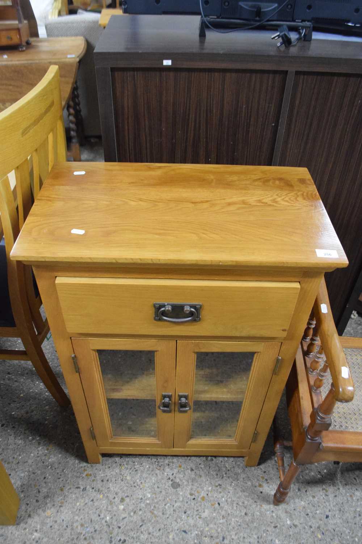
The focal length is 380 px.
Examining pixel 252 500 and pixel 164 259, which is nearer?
pixel 164 259

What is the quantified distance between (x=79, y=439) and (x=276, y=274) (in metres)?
0.90

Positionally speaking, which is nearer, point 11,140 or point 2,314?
point 11,140

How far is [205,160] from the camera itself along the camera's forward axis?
1080mm

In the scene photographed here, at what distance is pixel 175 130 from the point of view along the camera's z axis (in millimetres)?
1024

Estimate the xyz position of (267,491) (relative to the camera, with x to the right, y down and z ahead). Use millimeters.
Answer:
(258, 655, 1134)

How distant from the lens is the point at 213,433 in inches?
43.4

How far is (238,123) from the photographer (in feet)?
3.32

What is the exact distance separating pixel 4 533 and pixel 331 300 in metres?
1.26

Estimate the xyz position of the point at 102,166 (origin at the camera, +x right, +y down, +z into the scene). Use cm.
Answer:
(-19, -25, 91)

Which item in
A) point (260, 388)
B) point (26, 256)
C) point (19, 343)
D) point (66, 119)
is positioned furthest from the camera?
point (66, 119)

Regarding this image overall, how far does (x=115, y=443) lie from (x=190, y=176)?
79cm

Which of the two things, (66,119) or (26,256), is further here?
(66,119)

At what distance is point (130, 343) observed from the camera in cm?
83

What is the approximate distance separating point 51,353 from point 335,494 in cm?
109

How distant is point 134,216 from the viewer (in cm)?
76

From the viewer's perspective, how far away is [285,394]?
55.1 inches

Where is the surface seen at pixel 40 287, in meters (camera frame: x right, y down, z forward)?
(-0.27, 0.03, 0.72)

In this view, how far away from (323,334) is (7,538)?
0.99m

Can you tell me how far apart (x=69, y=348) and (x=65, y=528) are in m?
0.58

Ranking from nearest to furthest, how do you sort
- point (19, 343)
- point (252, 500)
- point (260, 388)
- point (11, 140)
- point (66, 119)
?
point (11, 140) < point (260, 388) < point (252, 500) < point (19, 343) < point (66, 119)

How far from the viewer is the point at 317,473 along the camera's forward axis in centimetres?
118

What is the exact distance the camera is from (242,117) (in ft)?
3.29
